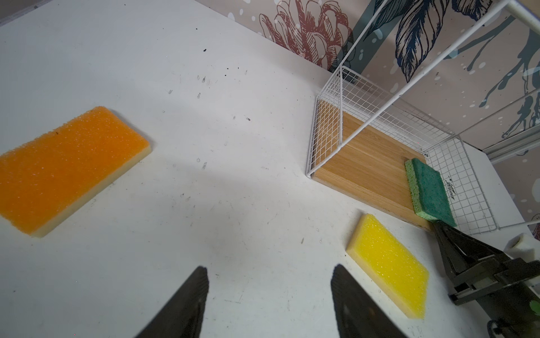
Is the orange sponge at pixel (59, 169) sitting left or right of the fingertips?
Left.

Estimate the distance from the camera to the green sponge at pixel (428, 194).
Approx. 13.6 inches.

Say how far the tool tip is from the yellow sponge at pixel (383, 257).
Approx. 9.6 inches.

Please say if the green sponge at pixel (428, 194) is on the left or right of the tool.
Right.

How much farther forward along the gripper's axis is the orange sponge at pixel (59, 169) than the fingertips?
Approx. 3.8 inches.

